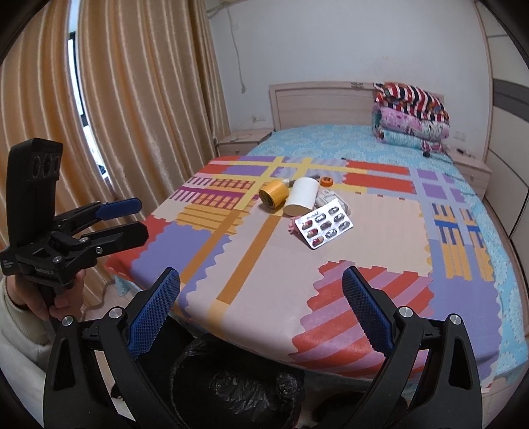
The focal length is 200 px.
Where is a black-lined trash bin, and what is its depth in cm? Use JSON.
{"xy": [231, 386], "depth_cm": 35.7}
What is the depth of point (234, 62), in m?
1.785
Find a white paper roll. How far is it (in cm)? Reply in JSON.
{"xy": [303, 196], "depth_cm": 38.3}
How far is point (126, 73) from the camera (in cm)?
94.8
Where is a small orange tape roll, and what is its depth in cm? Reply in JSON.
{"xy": [326, 181], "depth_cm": 43.9}
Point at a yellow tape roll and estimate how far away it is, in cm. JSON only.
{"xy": [273, 195], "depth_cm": 38.7}
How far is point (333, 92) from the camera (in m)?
1.604
